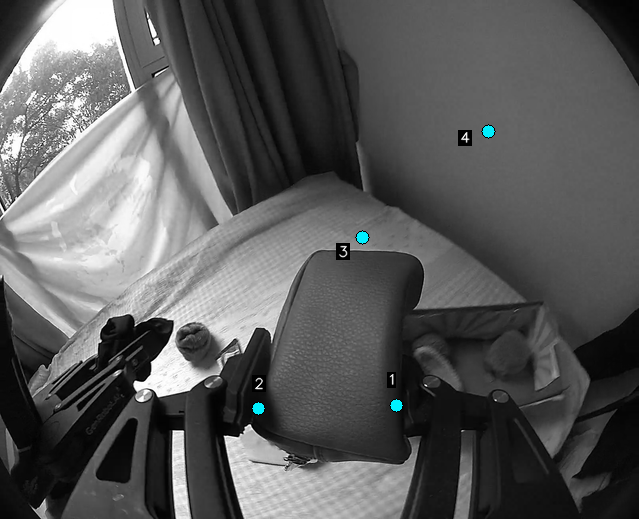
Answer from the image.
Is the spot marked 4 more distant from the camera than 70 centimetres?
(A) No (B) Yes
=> A
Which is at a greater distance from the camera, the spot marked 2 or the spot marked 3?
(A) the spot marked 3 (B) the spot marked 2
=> A
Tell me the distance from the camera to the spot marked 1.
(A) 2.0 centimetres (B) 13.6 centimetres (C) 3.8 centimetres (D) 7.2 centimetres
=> D
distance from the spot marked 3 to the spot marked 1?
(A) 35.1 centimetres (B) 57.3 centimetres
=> B
